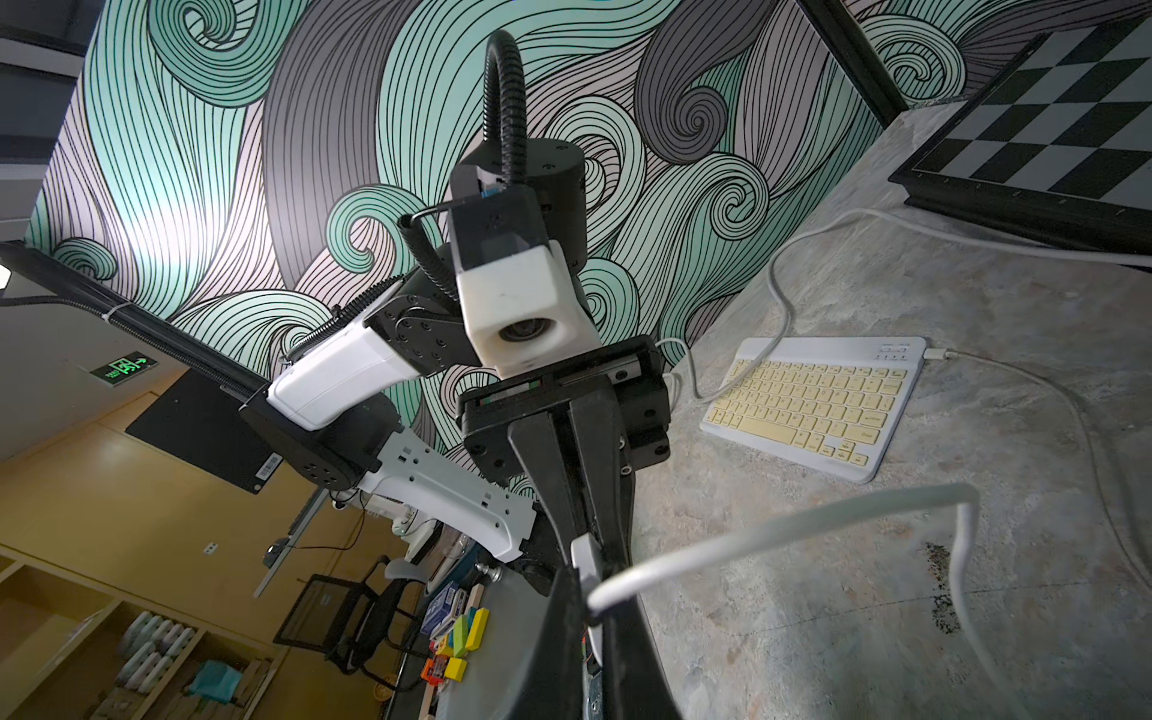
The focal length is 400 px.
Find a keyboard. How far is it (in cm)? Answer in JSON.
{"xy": [813, 408], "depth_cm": 44.5}
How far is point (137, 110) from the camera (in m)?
0.575
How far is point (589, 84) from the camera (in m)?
0.607
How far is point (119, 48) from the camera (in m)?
0.545
